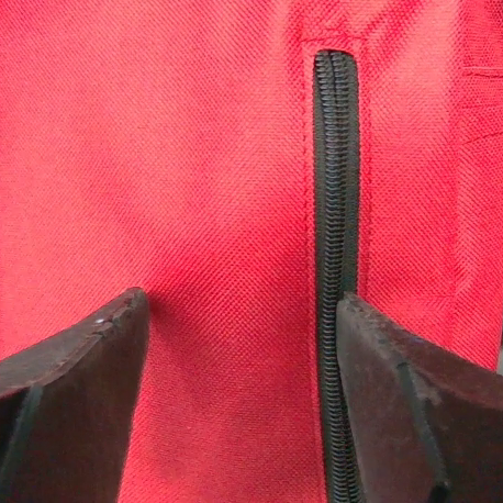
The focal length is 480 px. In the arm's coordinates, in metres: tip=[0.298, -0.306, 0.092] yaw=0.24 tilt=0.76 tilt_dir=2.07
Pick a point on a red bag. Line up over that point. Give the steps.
Red bag: pixel (227, 143)
Going straight down, the gripper lands at: (239, 300)
Error right in the image ≈ -0.003 m
Error up in the image ≈ 0.048 m
Image right, in the arm's axes = (cos(yaw), sin(yaw)) = (cos(0.24), sin(0.24)) = (0.971, 0.238)
Image up, in the arm's axes = (-sin(yaw), cos(yaw)) = (-0.238, 0.971)
Move = error right · image right + error up · image up = -0.003 · (0.971, 0.238) + 0.048 · (-0.238, 0.971) = (-0.014, 0.046) m
Target = tip + move = (0.298, -0.306) + (-0.014, 0.046) = (0.284, -0.260) m
Length of the move = √((-0.014)² + 0.046²) = 0.048 m
Lined up before the move (within 0.02 m)? 0.048 ≥ 0.02, so no
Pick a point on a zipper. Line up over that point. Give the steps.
Zipper: pixel (335, 64)
Going straight down, the gripper lands at: (239, 300)
Error right in the image ≈ 0.028 m
Error up in the image ≈ 0.068 m
Image right, in the arm's axes = (cos(yaw), sin(yaw)) = (cos(0.24), sin(0.24)) = (0.971, 0.238)
Image up, in the arm's axes = (-sin(yaw), cos(yaw)) = (-0.238, 0.971)
Move = error right · image right + error up · image up = 0.028 · (0.971, 0.238) + 0.068 · (-0.238, 0.971) = (0.011, 0.073) m
Target = tip + move = (0.298, -0.306) + (0.011, 0.073) = (0.309, -0.233) m
Length of the move = √(0.011² + 0.073²) = 0.074 m
Lined up before the move (within 0.02 m)? 0.074 ≥ 0.02, so no
